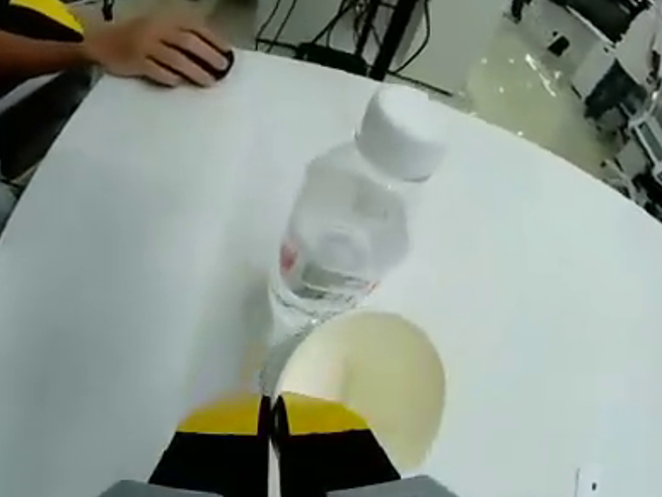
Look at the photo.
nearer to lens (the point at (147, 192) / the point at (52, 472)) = The point at (52, 472).
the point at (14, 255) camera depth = 202 mm.
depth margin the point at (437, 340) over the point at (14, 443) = 138 mm.
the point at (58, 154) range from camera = 255 mm.
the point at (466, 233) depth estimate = 350 mm.
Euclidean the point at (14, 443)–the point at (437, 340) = 328 mm.
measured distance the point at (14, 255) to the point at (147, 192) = 127 mm.
